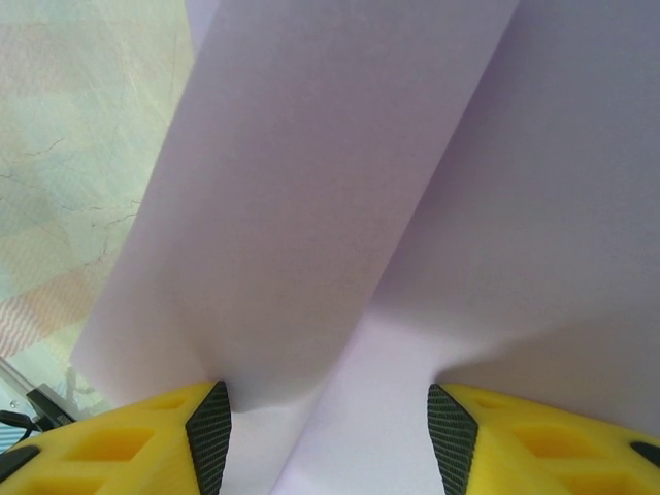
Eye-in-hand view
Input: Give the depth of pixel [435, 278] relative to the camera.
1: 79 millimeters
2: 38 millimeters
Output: 1
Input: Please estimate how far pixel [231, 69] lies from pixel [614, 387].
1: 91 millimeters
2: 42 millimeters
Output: 1
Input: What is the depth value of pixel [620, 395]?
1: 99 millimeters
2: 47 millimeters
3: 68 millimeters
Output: 3
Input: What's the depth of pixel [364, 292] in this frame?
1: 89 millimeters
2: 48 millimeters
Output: 1
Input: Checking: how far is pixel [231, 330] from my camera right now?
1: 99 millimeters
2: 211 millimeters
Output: 1
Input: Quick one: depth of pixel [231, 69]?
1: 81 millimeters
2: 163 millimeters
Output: 1
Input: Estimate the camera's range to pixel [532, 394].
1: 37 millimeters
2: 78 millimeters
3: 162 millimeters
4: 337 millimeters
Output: 2
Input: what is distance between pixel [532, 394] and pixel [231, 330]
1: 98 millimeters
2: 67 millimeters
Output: 2
